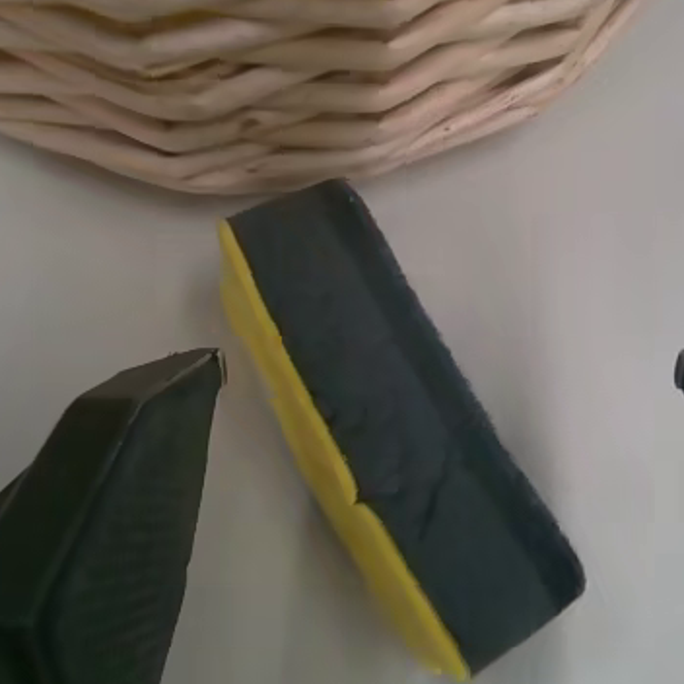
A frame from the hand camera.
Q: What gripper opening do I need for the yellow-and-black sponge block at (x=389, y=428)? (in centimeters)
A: Approximately 3.0 cm.
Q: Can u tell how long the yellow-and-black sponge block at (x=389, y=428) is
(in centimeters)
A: Approximately 7.5 cm.
